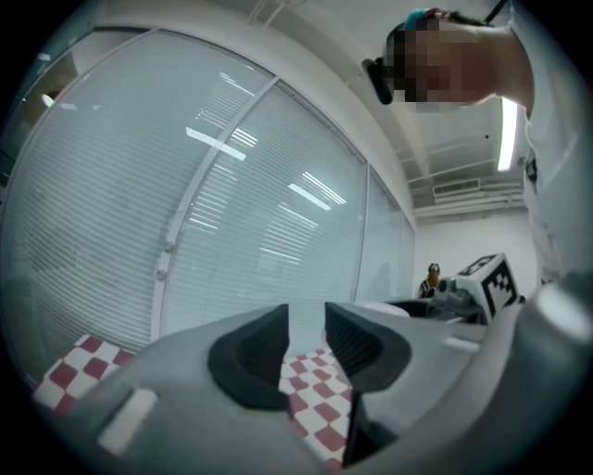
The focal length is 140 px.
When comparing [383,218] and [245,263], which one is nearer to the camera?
[245,263]

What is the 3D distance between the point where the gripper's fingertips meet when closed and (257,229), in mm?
555

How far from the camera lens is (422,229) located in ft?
9.70

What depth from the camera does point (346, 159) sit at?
115.8cm

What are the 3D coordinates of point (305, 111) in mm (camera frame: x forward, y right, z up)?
(879, 16, 974)

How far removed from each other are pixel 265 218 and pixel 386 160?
2348 mm

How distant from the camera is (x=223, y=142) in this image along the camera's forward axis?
50.8 centimetres

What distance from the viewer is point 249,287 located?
0.57 meters

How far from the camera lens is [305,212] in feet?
2.64

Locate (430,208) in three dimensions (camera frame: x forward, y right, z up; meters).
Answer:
(2.622, 3.035, 0.671)

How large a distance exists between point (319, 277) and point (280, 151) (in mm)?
784

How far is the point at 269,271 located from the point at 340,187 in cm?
82.3

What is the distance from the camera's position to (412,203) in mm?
2884

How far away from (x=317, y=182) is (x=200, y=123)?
2.383 feet

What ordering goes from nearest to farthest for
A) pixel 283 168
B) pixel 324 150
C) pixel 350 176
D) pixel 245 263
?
pixel 245 263, pixel 283 168, pixel 324 150, pixel 350 176

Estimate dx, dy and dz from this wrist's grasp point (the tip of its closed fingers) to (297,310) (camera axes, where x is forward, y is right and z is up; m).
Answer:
(0.625, -0.038, -0.365)

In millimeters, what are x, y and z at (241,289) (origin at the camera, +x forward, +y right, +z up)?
(548, -264, -229)

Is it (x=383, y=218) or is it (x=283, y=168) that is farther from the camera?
(x=383, y=218)

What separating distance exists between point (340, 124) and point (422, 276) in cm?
342.3

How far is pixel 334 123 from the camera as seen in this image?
1131 millimetres

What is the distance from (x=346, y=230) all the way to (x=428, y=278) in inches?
83.47

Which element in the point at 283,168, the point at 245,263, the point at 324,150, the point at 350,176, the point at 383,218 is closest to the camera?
the point at 245,263

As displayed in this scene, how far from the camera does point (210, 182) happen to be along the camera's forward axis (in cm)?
48.9

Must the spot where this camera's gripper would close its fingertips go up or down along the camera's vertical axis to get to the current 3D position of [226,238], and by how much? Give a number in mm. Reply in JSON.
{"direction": "up", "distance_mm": 43}

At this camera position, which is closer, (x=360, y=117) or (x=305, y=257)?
(x=305, y=257)

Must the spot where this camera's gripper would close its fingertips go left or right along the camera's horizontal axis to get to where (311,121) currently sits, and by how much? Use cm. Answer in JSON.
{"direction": "right", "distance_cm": 5.9}

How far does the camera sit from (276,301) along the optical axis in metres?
0.66
